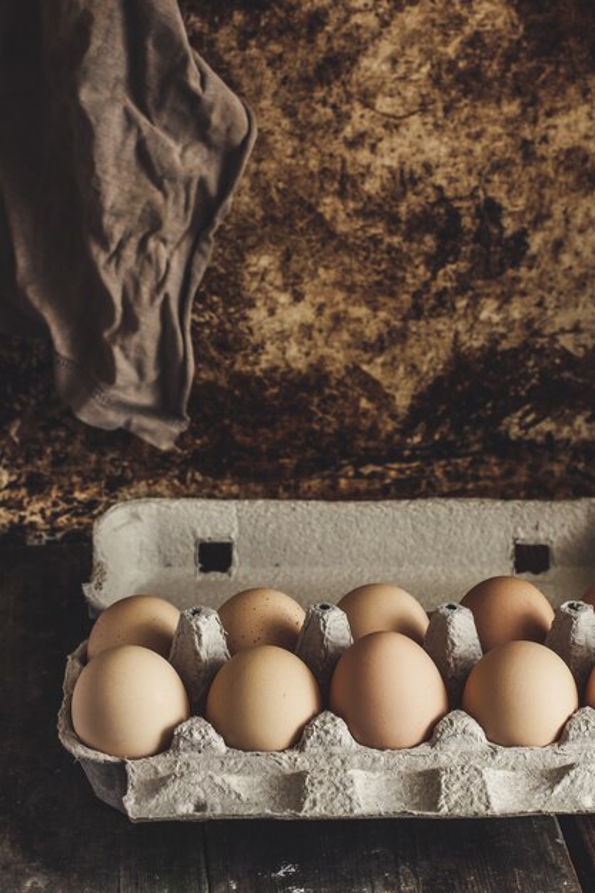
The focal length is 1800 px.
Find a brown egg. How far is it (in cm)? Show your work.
Location: (388, 691)
Opposite edges: (354, 644), (424, 739)
Span in pixels = sqrt((424 - 354)^2 + (739 - 644)^2) = 118 px
Real span: about 4.5 cm
Depth = focal length * real span / span in pixels = 1800 * 4.5 / 118 = 68.6 cm
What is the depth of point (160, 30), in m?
0.729
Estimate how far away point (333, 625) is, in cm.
71.5
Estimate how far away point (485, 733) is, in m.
0.689
